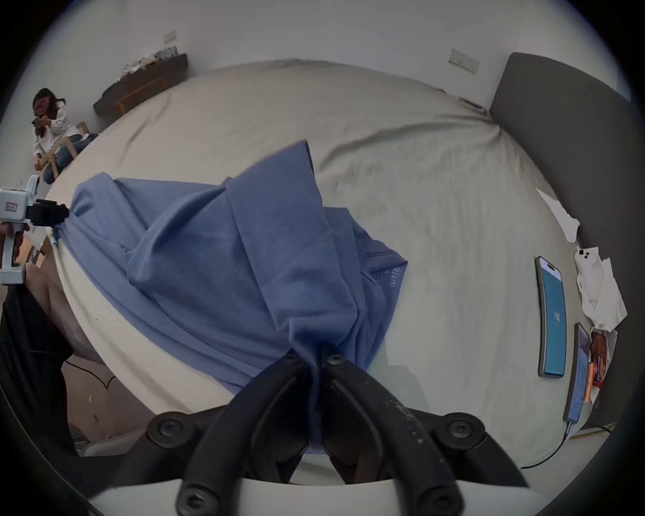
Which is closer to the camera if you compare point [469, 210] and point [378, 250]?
point [378, 250]
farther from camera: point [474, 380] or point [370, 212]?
point [370, 212]
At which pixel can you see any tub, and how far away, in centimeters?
no tub in this image
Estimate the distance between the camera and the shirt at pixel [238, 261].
around 14.0 centimeters
